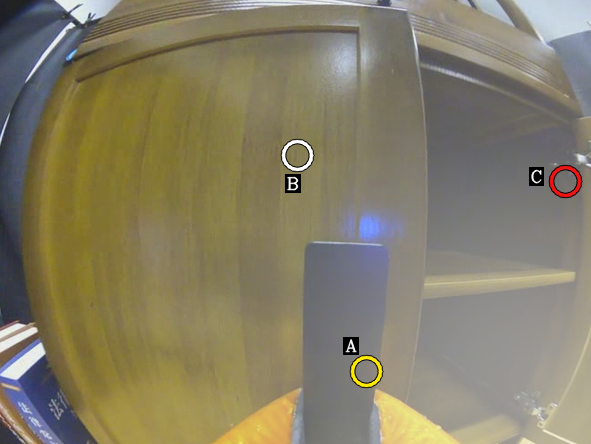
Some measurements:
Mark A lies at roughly 4.0 in from the camera.
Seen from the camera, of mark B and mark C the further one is mark C.
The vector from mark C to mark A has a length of 13.4 in.
